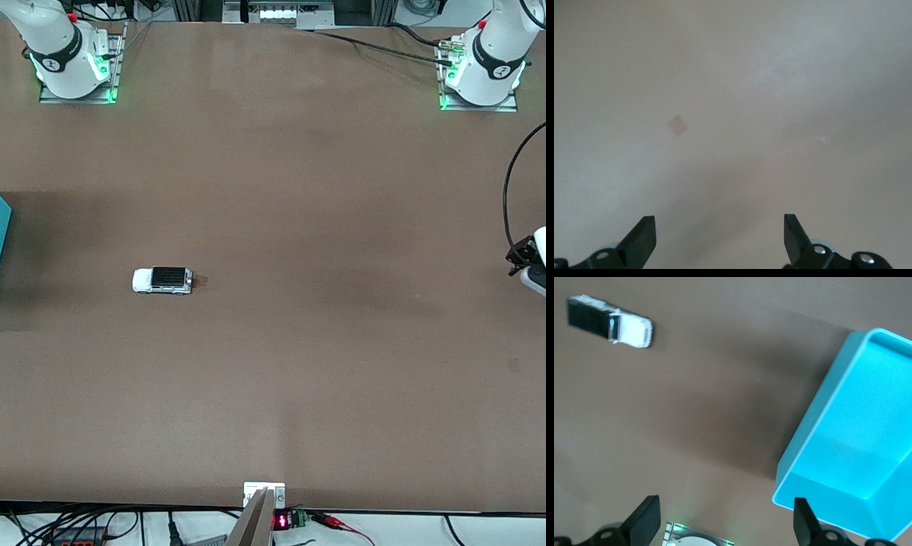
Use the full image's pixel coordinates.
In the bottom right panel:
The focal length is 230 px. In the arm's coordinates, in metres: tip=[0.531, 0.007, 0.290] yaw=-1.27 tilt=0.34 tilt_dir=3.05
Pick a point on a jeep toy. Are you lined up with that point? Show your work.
Jeep toy: pixel (610, 321)
Spot straight below the gripper: (756, 387)
Offset right in the image ≈ -0.235 m
Offset up in the image ≈ 0.118 m
Image right, in the arm's axes = (cos(yaw), sin(yaw)) = (cos(-1.27), sin(-1.27)) = (0.296, -0.955)
Image up, in the arm's axes = (-sin(yaw), cos(yaw)) = (0.955, 0.296)
Move = offset right × image right + offset up × image up = -0.235 × (0.296, -0.955) + 0.118 × (0.955, 0.296) = (0.043, 0.259) m
Target = tip + move = (0.531, 0.007) + (0.043, 0.259) = (0.574, 0.266) m
Length of the move = √(0.043² + 0.259²) = 0.263 m
Lined up (within 0.02 m)? 0.263 ≥ 0.02, so no
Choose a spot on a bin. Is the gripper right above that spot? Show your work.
Bin: pixel (831, 425)
Spot straight below the gripper: (756, 387)
Offset right in the image ≈ 0.144 m
Offset up in the image ≈ -0.073 m
Image right, in the arm's axes = (cos(yaw), sin(yaw)) = (cos(-1.27), sin(-1.27)) = (0.296, -0.955)
Image up, in the arm's axes = (-sin(yaw), cos(yaw)) = (0.955, 0.296)
Move = offset right × image right + offset up × image up = 0.144 × (0.296, -0.955) + (-0.073) × (0.955, 0.296) = (-0.027, -0.159) m
Target = tip + move = (0.531, 0.007) + (-0.027, -0.159) = (0.504, -0.152) m
Length of the move = √((-0.027)² + (-0.159)²) = 0.161 m
Lined up (within 0.02 m)? 0.161 ≥ 0.02, so no
